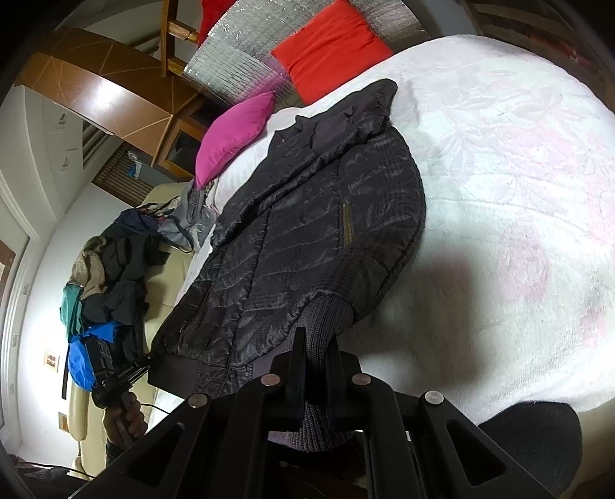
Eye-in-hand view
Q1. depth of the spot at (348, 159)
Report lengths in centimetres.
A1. Measured from the camera, the spot at (348, 159) is 29.1 cm away.

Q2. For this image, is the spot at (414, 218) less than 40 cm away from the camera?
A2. yes

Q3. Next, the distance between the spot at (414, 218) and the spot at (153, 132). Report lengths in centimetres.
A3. In the real scene, the spot at (414, 218) and the spot at (153, 132) are separated by 132.5 cm, point to point.

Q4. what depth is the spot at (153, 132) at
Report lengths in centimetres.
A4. The distance from the camera to the spot at (153, 132) is 86.9 cm.

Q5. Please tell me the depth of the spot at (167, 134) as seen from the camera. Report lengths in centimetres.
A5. Along the camera's viewing axis, the spot at (167, 134) is 88.2 cm out.

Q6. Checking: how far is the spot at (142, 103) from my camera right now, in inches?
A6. The camera sees the spot at (142, 103) at a depth of 27.2 in.

